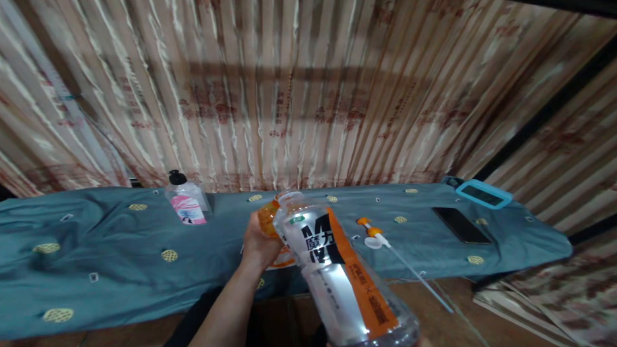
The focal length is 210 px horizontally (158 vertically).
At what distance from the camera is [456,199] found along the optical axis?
78.3cm

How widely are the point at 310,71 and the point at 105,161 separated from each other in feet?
3.509

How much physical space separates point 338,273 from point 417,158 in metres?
1.265

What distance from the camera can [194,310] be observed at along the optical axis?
314 mm

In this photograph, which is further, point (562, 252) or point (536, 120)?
point (536, 120)

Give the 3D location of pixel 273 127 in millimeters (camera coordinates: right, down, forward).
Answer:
(-161, -271, 943)

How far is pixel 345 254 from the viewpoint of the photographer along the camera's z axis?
0.742 feet

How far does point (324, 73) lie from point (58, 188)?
4.727 ft

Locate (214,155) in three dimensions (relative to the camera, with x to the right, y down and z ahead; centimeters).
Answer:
(-47.2, -11.6, 101.8)

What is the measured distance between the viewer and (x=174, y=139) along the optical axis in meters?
0.937

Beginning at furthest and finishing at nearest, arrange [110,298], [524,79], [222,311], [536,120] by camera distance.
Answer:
[524,79]
[536,120]
[110,298]
[222,311]

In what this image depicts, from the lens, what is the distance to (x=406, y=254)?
518 millimetres

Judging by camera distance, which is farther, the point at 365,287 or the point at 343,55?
the point at 343,55

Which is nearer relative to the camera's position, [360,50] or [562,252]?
[562,252]

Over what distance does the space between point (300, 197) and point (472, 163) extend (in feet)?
4.047

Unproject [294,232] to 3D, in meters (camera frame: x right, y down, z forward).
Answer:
(-0.018, 0.091, 0.245)

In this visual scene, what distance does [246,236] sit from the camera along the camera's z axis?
34.4 centimetres

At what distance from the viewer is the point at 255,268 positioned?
30.1 centimetres

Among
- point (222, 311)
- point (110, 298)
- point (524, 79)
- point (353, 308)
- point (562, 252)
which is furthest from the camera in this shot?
point (524, 79)

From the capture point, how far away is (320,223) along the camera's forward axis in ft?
0.811

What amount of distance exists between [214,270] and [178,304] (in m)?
0.086

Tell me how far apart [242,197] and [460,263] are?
0.610 m

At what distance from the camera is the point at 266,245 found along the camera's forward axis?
0.327m
